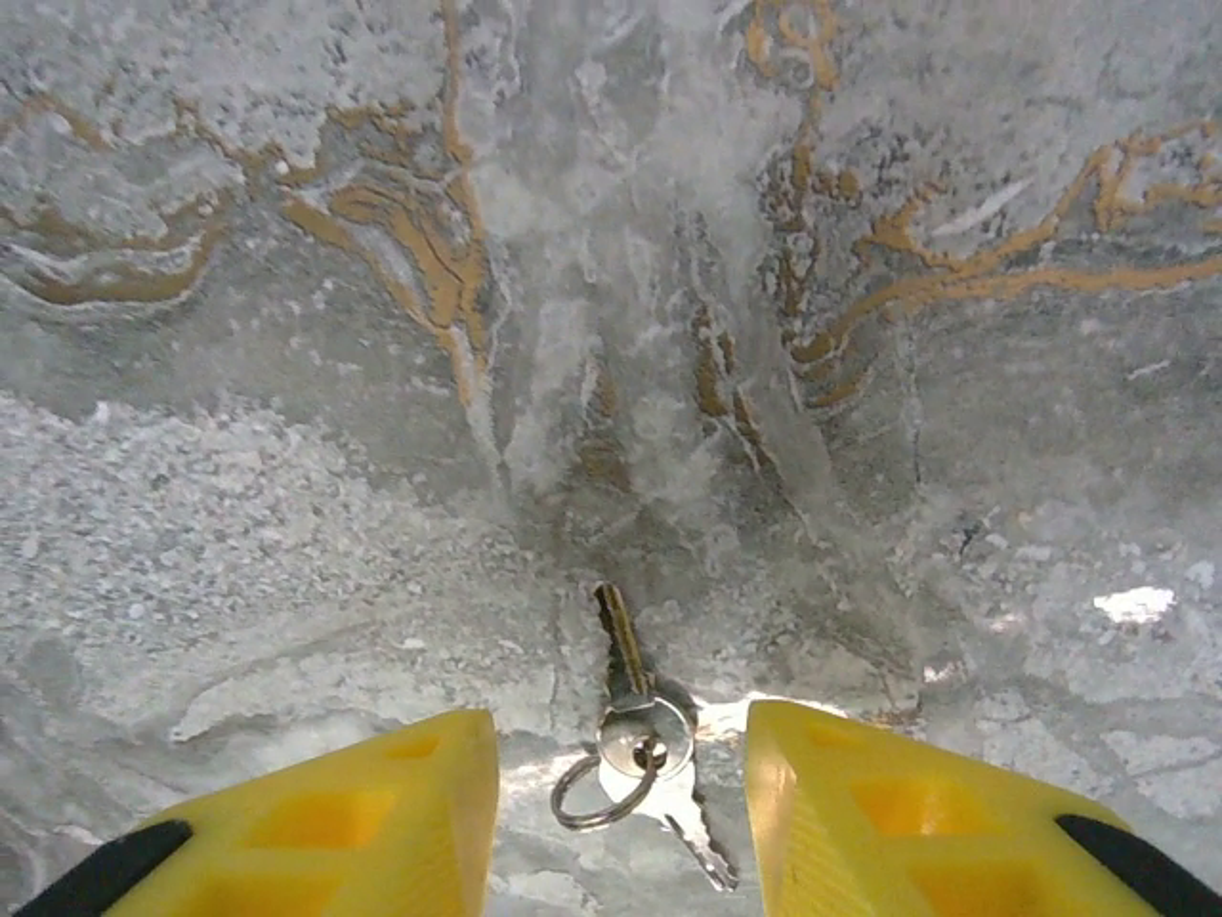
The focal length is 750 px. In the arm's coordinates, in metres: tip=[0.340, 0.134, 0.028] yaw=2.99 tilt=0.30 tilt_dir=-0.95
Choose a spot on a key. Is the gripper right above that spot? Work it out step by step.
Key: at (642, 734)
Spot straight below the gripper: (640, 689)
Offset right in the image ~ 0.000 m
Offset up in the image ~ -0.007 m
Image right, in the arm's axes = (cos(yaw), sin(yaw)) = (cos(2.99), sin(2.99)) = (-0.989, 0.151)
Image up, in the arm's axes = (-sin(yaw), cos(yaw)) = (-0.151, -0.989)
Move = offset right * image right + offset up * image up = 0.000 * (-0.989, 0.151) + (-0.007) * (-0.151, -0.989) = (0.001, 0.007) m
New position = tip + move = (0.340, 0.134) + (0.001, 0.007) = (0.341, 0.141) m
Distance to move = sqrt(0.001**2 + 0.007**2) = 0.007 m
Lined up (within 0.02 m)? 0.007 < 0.02, so yes
